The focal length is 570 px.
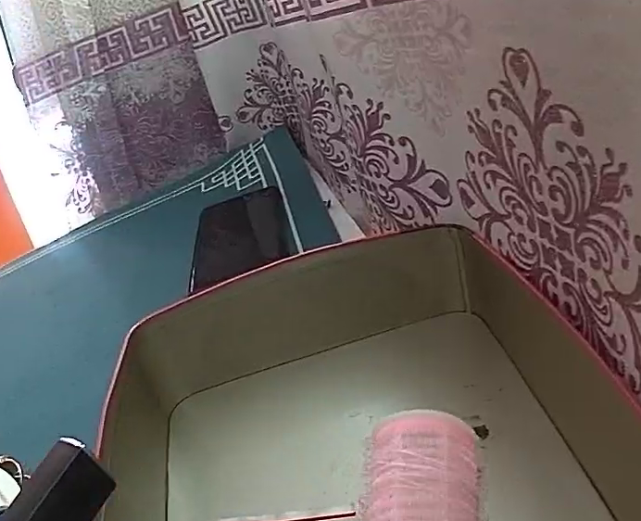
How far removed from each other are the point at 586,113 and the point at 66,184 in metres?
0.63

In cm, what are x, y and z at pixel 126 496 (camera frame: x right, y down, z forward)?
(-8.1, 8.8, 20.6)

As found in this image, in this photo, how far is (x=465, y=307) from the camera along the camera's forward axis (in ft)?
0.99

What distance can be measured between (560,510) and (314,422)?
123 mm

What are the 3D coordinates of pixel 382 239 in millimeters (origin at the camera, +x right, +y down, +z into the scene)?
(30, -11, 287)

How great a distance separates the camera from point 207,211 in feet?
1.75

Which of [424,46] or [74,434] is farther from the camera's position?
[74,434]

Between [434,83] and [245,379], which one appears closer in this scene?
[434,83]

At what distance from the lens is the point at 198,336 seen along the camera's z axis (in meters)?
0.29

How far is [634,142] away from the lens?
0.12m

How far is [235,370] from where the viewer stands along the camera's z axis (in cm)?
30.3

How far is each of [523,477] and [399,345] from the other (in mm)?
108

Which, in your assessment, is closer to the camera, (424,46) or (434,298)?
(424,46)

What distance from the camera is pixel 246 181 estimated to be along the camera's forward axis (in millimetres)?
593

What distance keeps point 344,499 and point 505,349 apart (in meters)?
0.11

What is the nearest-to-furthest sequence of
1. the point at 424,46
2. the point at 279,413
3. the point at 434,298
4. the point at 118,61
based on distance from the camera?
the point at 424,46 < the point at 279,413 < the point at 434,298 < the point at 118,61

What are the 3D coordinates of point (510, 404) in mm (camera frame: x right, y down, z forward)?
(85, 63, 237)

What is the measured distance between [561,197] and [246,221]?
0.34m

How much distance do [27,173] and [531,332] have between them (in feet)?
9.49

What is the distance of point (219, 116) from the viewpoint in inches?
24.97

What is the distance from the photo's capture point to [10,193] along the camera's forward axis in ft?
7.70

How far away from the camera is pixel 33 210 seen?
8.483 ft

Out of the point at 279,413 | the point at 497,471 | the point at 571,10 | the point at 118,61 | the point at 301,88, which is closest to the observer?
the point at 571,10
